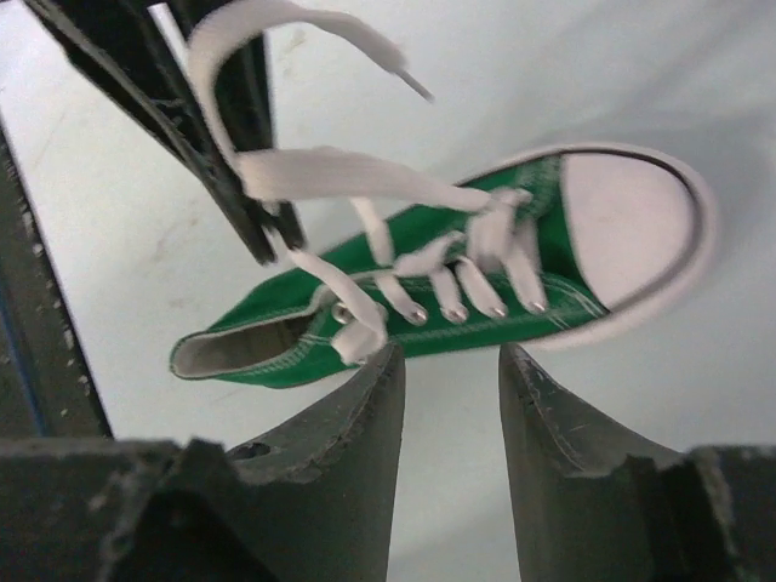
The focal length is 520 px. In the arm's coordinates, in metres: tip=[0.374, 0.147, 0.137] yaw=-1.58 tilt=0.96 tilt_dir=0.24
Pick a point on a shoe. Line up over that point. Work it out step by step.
Shoe: at (535, 255)
Going straight down, the gripper lands at: (537, 334)
Offset right in the picture ≈ 0.009 m
Offset up in the picture ≈ 0.036 m
Picture right, in the arm's axes = (cos(yaw), sin(yaw)) = (cos(-1.58), sin(-1.58)) = (-0.009, -1.000)
Picture up, in the arm's axes = (-sin(yaw), cos(yaw)) = (1.000, -0.009)
Move = offset right · picture right + offset up · picture up = 0.009 · (-0.009, -1.000) + 0.036 · (1.000, -0.009) = (0.036, -0.009) m
New position = tip + move = (0.374, 0.147) + (0.036, -0.009) = (0.410, 0.138) m
Distance to move = √(0.036² + (-0.009)²) = 0.037 m
Lined up before moving (within 0.02 m)? 0.037 ≥ 0.02, so no
